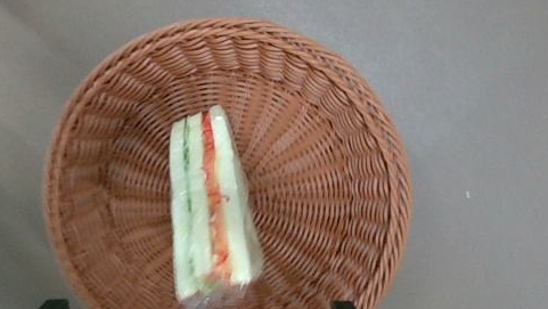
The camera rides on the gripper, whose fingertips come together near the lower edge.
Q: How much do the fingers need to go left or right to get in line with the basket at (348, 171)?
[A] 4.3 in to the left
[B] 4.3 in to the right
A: B
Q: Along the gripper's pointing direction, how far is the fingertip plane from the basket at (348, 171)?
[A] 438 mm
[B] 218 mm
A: B
